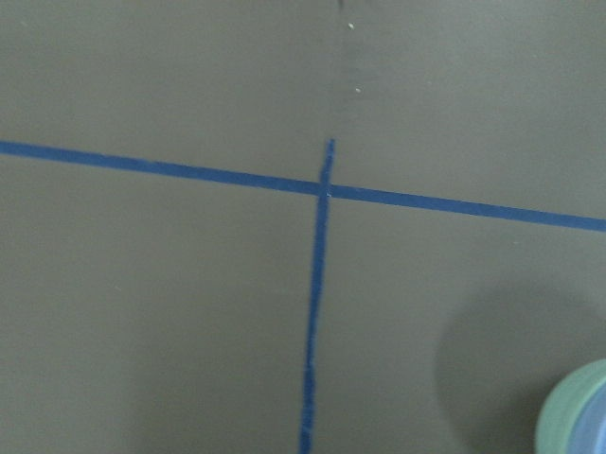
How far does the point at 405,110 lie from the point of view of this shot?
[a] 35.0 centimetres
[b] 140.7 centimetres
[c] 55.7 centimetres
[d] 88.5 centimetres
a
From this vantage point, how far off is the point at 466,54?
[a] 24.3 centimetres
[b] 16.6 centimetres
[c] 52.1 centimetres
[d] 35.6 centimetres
d
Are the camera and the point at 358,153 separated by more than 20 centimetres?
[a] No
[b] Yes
b
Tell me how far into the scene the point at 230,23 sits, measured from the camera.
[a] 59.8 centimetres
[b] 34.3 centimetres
b
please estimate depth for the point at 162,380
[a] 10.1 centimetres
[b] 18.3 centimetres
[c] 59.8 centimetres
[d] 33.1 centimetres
d
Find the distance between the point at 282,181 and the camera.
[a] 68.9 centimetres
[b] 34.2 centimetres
b
